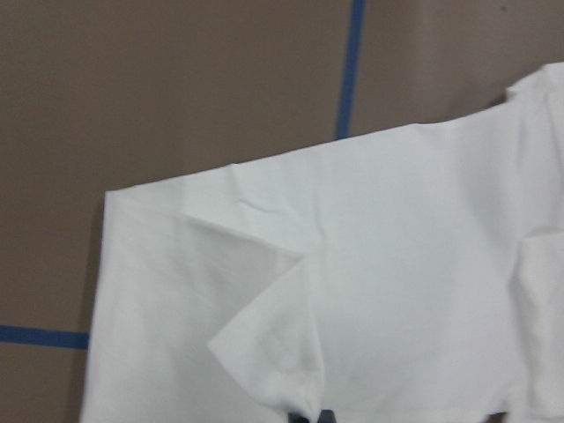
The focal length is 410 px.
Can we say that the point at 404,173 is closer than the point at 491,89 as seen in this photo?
Yes

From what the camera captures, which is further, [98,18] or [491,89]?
[491,89]

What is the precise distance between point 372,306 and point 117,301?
0.168 metres

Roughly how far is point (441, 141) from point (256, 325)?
0.210m

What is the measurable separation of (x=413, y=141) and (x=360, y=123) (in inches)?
1.63

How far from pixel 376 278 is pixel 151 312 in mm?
152

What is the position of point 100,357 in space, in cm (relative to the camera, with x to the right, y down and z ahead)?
(-11.3, 8.9, 25.4)

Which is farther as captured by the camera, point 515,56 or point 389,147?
point 515,56

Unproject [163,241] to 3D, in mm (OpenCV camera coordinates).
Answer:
(-78, 18, 269)

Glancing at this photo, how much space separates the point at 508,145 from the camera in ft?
1.025

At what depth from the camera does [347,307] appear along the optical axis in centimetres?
27.8

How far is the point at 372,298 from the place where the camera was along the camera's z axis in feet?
0.923

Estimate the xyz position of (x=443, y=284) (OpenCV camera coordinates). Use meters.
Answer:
(0.114, 0.050, 0.290)

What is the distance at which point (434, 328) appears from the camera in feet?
0.932

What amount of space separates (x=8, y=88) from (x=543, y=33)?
1.326ft

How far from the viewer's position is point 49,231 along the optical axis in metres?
0.262

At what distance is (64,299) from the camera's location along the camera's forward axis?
258 millimetres

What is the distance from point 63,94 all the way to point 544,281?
0.365 m

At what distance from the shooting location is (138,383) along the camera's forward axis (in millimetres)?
255

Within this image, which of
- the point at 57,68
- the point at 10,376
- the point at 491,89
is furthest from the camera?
the point at 491,89

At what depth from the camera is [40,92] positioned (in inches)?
10.78

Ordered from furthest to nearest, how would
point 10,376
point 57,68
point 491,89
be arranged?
point 491,89 → point 57,68 → point 10,376

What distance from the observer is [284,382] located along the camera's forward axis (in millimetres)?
160
